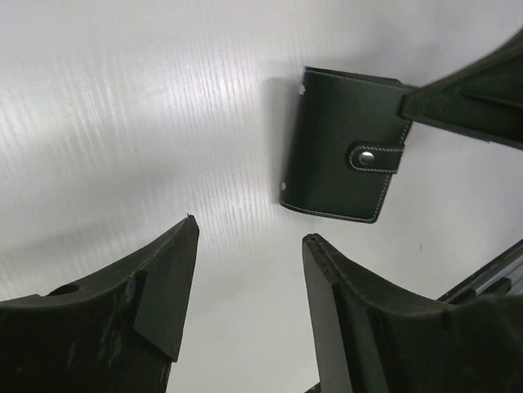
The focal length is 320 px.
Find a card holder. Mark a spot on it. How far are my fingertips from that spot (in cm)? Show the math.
Where the fingertips would meet: pixel (249, 240), depth ~ 14.9 cm
Card holder: pixel (351, 133), depth ~ 22.6 cm
Ahead = object depth - fingertip depth = 22.6 - 14.9 = 7.7 cm
Right of the fingertips ~ 6.9 cm
Down from the fingertips ~ -6.6 cm
Distance = sqrt(ahead**2 + right**2 + down**2) = sqrt(7.7**2 + 6.9**2 + (-6.6)**2) = 12.3 cm
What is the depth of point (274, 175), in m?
0.255
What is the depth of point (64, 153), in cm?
18.1
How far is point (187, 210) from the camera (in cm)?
22.3
